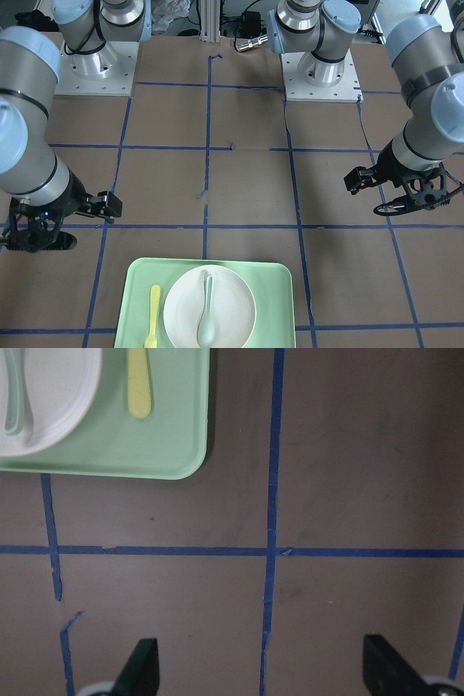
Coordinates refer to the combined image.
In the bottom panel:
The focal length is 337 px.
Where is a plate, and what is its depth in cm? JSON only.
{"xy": [51, 391], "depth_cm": 33.1}
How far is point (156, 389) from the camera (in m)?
0.34
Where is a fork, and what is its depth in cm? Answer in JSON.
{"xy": [137, 385], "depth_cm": 33.4}
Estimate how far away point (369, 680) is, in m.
0.14
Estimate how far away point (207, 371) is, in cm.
32.9
